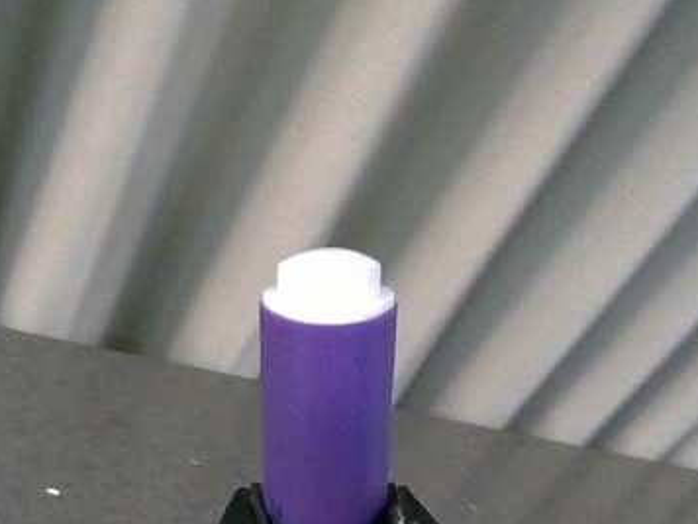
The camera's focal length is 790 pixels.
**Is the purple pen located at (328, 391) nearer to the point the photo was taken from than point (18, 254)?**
Yes

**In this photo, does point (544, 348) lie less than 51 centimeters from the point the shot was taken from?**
No

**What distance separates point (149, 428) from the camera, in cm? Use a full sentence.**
The range from the camera to point (149, 428) is 47.1 centimeters.

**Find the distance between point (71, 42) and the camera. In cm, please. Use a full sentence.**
Seen from the camera, point (71, 42) lies at a depth of 42.7 centimeters.

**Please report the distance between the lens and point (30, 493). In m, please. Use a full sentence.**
In this image, the depth of point (30, 493) is roughly 0.376 meters.

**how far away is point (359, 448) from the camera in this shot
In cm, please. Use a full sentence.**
The depth of point (359, 448) is 8.5 centimeters.

